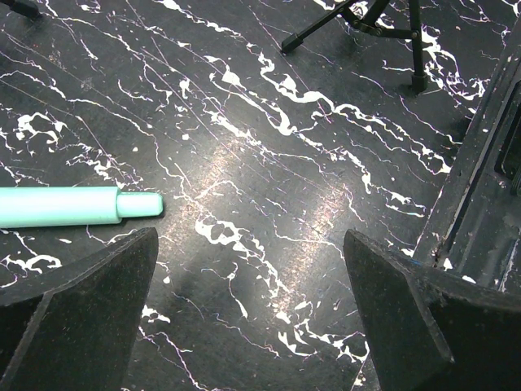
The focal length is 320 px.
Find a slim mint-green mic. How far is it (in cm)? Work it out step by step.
Position in the image: (26, 207)
Edges: (81, 186), (81, 224)
Size in pixels = 224 - 186 = 38 px
True size: about 3.1 cm
Depth = focal length * true size / size in pixels = 320 * 3.1 / 38 = 26.1 cm
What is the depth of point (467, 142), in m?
0.36
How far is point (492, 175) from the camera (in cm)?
35.7
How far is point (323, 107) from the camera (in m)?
0.34
